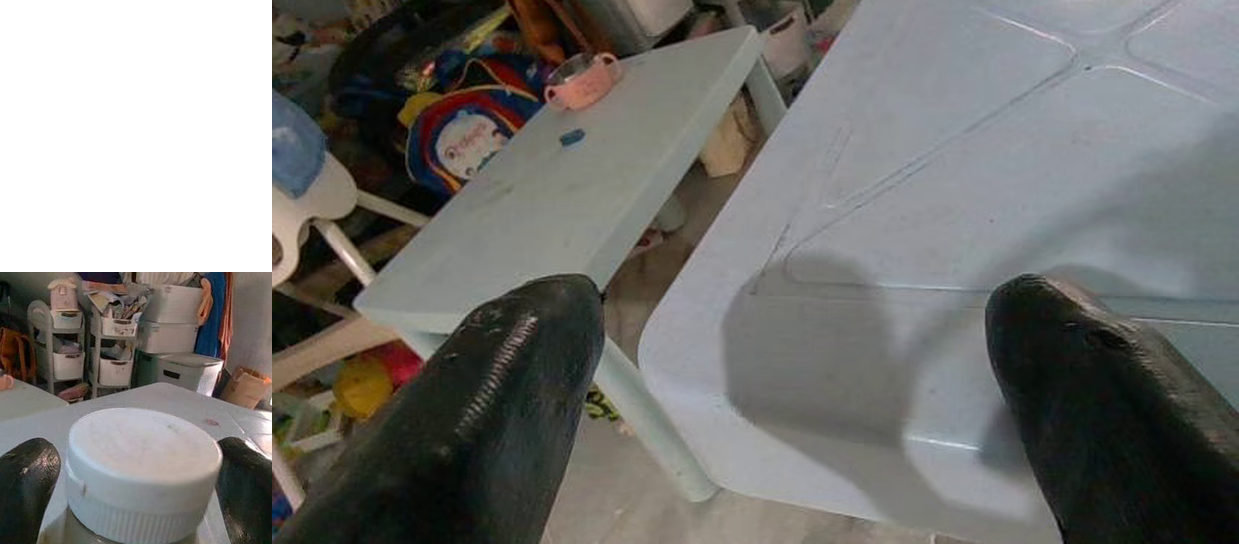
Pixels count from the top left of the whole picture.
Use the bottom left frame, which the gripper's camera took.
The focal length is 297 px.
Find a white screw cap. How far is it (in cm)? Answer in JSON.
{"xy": [142, 470], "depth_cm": 6.2}
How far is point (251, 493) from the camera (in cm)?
7.7
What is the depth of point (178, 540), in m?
0.068
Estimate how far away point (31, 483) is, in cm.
7.3
